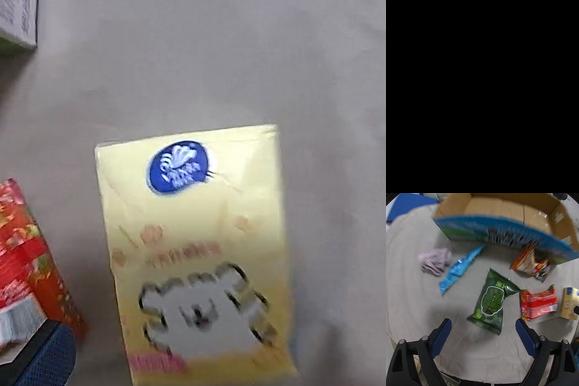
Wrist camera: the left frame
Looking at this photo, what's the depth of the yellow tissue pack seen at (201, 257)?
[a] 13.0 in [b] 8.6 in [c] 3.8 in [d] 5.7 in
[d]
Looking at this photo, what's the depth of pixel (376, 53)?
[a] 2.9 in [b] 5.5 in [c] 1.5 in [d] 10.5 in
[b]
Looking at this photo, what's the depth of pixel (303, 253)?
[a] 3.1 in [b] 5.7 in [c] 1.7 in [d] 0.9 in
[b]
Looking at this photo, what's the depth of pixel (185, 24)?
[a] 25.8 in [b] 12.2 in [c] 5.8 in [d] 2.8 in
[c]
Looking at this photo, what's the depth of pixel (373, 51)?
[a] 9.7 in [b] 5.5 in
[b]
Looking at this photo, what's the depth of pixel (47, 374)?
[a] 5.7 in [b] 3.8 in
[b]
